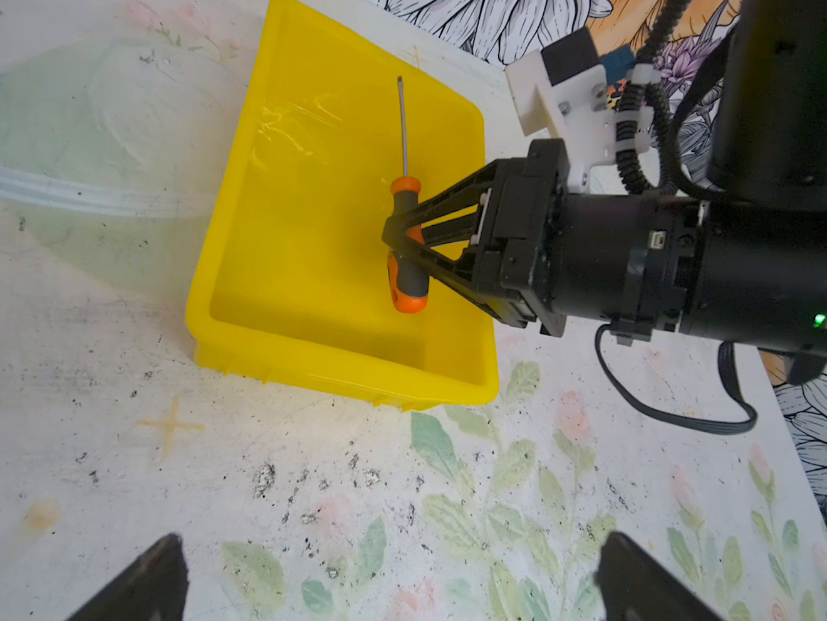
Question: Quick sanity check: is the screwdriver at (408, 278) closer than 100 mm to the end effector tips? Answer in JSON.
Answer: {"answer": false}

